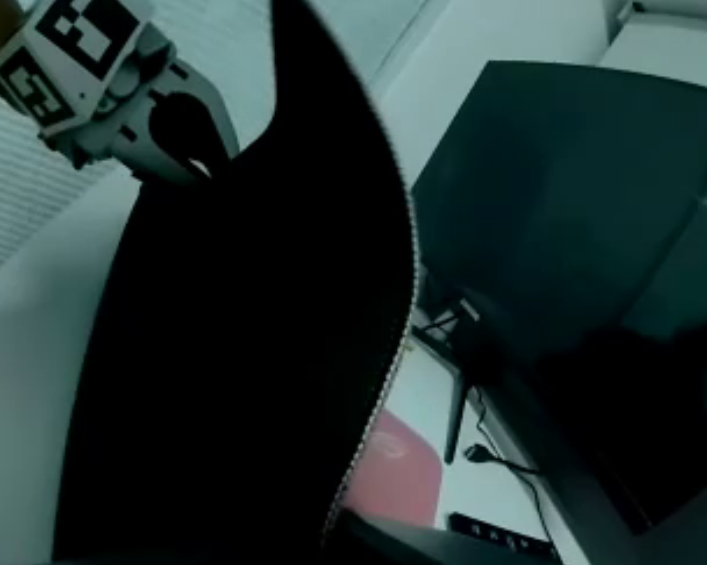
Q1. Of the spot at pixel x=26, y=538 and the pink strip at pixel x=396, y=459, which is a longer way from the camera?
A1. The pink strip at pixel x=396, y=459 is the more distant one.

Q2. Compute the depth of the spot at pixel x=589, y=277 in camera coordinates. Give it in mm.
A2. That's 337 millimetres.

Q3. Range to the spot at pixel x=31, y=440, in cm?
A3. Approximately 13.3 centimetres.

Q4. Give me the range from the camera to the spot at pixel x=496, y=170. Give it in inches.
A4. Around 19.9 inches.

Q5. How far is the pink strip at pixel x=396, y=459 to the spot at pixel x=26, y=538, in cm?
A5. I get 26.4 centimetres.

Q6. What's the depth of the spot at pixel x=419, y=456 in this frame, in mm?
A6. I'd estimate 295 millimetres.

